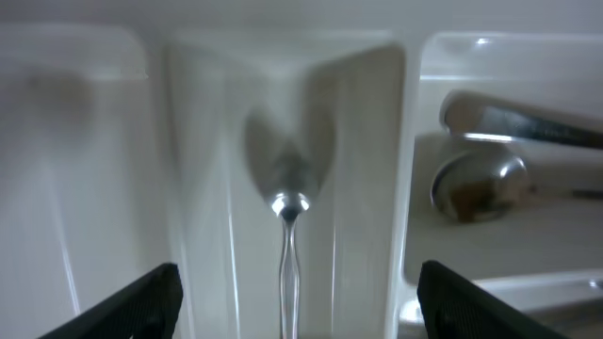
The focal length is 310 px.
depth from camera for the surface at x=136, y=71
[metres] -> 0.129 m
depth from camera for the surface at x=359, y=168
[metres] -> 0.135 m
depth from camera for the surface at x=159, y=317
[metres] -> 0.082 m
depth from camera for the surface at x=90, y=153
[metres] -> 0.144 m
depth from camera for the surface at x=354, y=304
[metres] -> 0.158 m
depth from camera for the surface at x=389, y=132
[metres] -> 0.114 m
